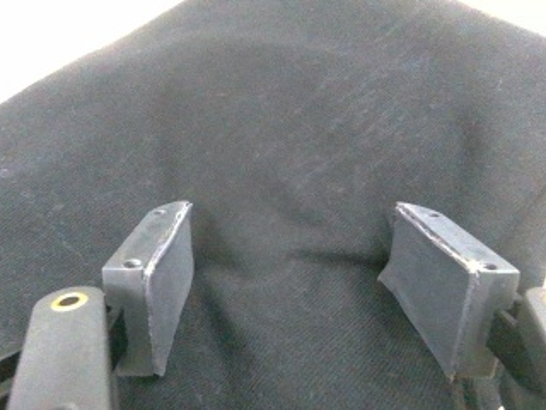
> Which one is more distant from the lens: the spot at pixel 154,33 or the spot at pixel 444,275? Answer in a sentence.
The spot at pixel 154,33 is deeper.
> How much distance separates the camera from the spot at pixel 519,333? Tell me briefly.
About 6.6 centimeters.
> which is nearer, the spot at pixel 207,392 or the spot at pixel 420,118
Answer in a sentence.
The spot at pixel 207,392 is closest.
